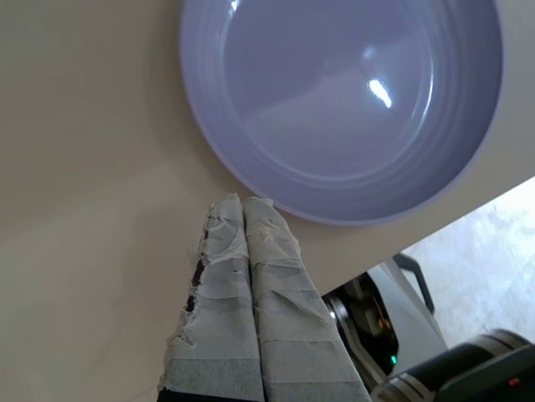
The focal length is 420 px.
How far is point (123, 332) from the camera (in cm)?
26.0
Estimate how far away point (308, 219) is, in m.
0.25
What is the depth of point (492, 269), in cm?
129.8
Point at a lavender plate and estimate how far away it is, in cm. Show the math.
Pixel: (343, 87)
Edges: (193, 112), (494, 112)
Apparent size = 494 - 193 = 301 px
Real size ≈ 18.5 cm
Distance = focal length × real size / apparent size = 420 × 18.5 / 301 = 25.8 cm
